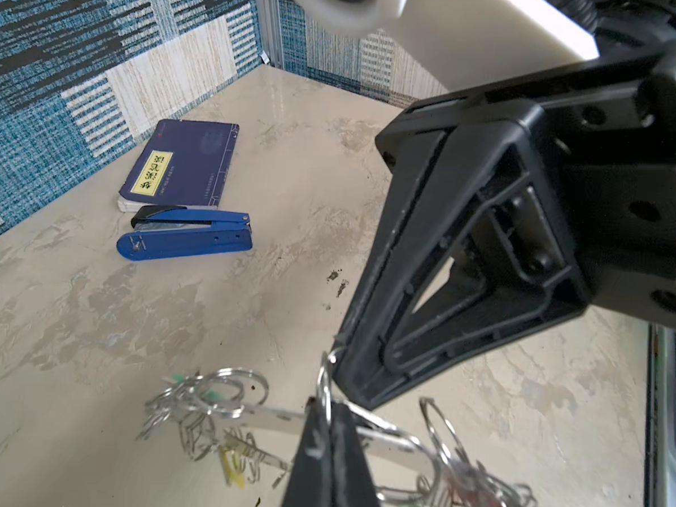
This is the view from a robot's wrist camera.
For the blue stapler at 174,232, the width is 2.3 in.
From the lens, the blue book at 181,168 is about 22.0 in away.
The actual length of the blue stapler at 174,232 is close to 5.6 in.
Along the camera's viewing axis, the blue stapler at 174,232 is 17.5 in out.
